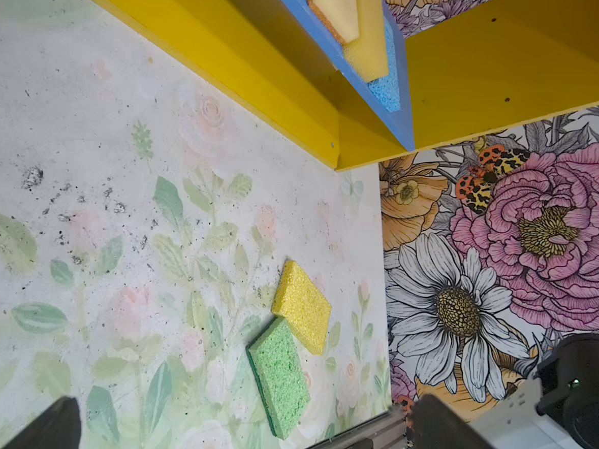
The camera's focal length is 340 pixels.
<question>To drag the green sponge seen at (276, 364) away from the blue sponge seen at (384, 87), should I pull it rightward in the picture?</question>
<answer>no</answer>
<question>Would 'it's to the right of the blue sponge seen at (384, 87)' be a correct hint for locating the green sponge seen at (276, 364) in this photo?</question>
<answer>no</answer>
